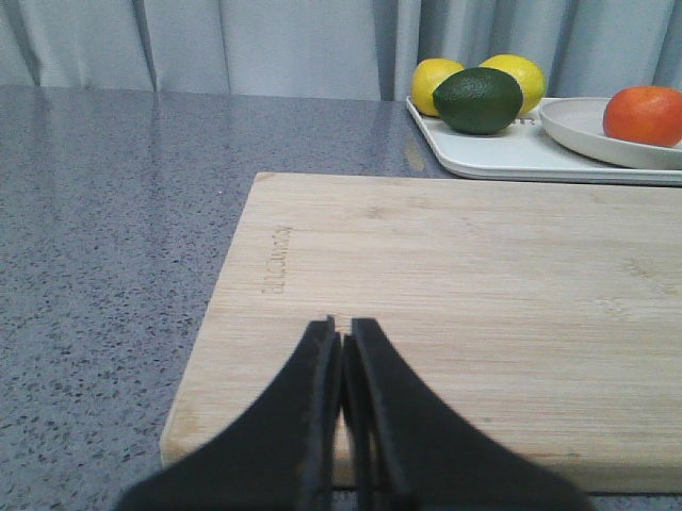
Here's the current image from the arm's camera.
[request] How far would I have to move to get from the surface at x=25, y=307 to the surface at x=1, y=374 in a straight line? [millimeters]
[reply] 47 mm.
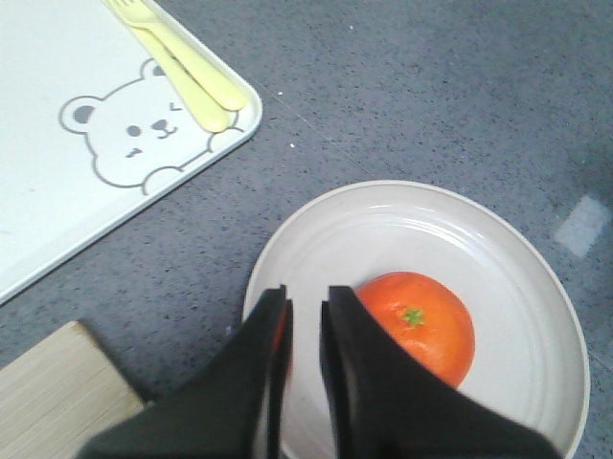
[request] How far would I have to move to get from the surface at x=193, y=245 to the surface at x=366, y=277 in a straight line? [millimeters]
[reply] 115 mm.
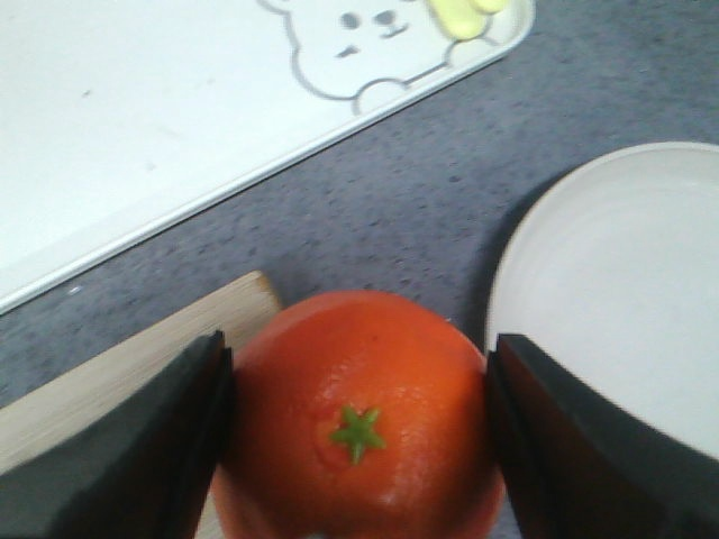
[request] How far would I have to move to get from the surface at x=588, y=266 to the surface at x=547, y=392 in a straight line? [millimeters]
[reply] 179 mm.
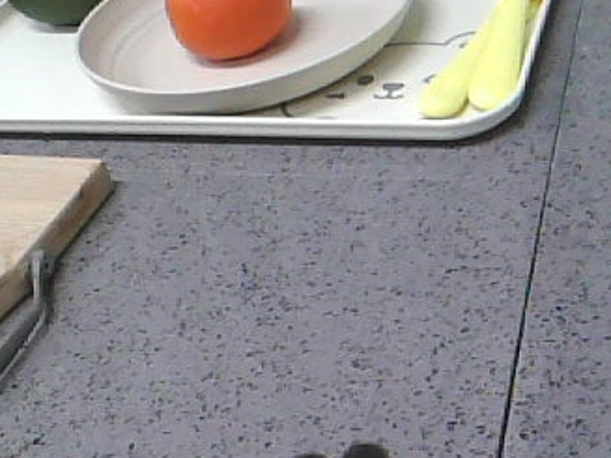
[request] How far would I have to move to get from the surface at x=157, y=171 to the surface at x=101, y=232 in a straight line? [millimeters]
[reply] 51 mm.
